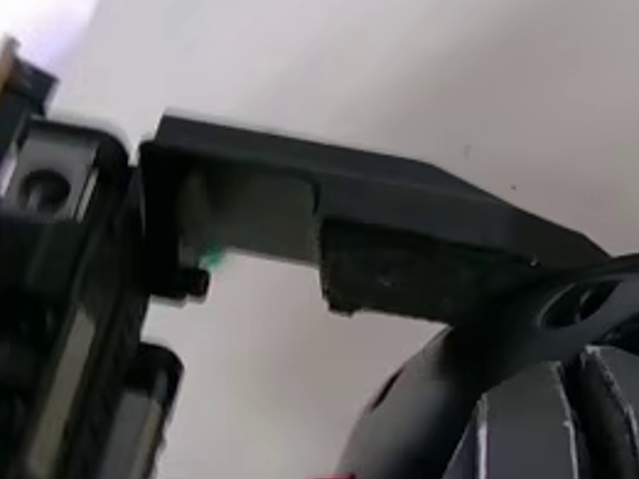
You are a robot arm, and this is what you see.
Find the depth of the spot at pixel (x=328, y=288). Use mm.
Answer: 157 millimetres, roughly.
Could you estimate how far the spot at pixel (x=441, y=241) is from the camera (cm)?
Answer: 14.2 centimetres.
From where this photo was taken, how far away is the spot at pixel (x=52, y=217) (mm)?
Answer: 130 millimetres, roughly.
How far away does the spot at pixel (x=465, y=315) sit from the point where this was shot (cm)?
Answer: The depth is 15.0 centimetres.
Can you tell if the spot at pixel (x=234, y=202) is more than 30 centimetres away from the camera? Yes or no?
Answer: No
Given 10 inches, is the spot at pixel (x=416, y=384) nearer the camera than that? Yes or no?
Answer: Yes
